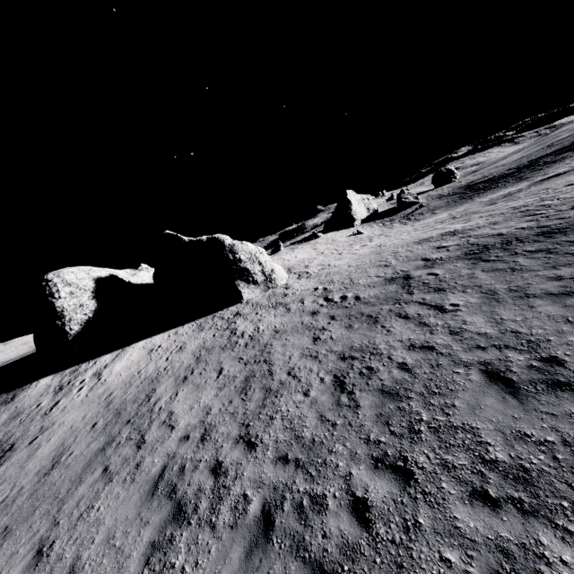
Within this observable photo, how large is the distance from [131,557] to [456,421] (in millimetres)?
7504

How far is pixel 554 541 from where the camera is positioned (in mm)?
3732

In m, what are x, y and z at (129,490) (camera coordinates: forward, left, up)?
(8.19, 4.49, -5.80)

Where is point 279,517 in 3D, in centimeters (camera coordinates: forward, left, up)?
(567, 15, -454)

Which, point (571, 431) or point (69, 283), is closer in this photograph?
point (571, 431)

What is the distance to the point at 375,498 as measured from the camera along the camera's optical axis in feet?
17.1

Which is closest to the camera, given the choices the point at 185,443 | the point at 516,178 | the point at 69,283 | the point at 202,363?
the point at 185,443

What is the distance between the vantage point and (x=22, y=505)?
371 inches

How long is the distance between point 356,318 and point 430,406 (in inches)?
248

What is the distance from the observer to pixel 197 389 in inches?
483

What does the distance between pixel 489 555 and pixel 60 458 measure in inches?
555

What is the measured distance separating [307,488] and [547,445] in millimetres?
4398

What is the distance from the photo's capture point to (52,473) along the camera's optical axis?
34.5ft

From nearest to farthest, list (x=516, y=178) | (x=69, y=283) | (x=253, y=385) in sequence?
1. (x=253, y=385)
2. (x=69, y=283)
3. (x=516, y=178)

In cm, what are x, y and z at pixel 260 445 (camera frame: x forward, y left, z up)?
(777, 72, -429)

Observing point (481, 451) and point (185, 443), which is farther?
point (185, 443)

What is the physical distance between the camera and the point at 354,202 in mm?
58500

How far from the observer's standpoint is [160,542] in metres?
6.24

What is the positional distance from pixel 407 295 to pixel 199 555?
1113 centimetres

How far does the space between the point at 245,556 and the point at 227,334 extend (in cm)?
1271

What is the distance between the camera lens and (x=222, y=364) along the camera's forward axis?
44.9 ft

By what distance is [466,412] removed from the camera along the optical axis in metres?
6.04
